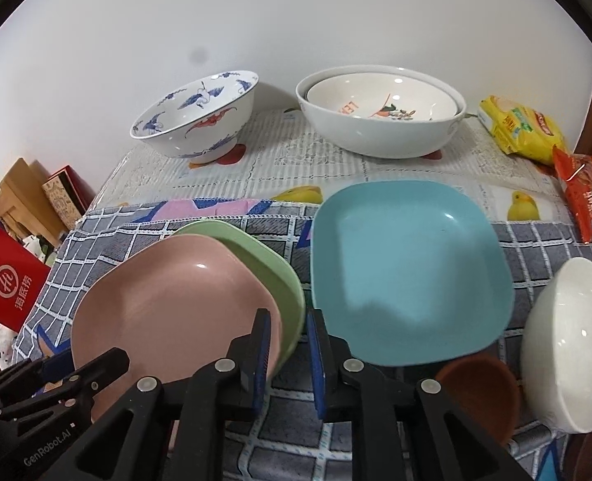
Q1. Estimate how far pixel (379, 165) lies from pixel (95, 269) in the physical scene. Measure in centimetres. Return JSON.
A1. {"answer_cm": 32.5}

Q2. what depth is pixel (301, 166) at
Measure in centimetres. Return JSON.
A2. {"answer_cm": 27.0}

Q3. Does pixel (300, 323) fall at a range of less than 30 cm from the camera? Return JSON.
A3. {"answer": true}

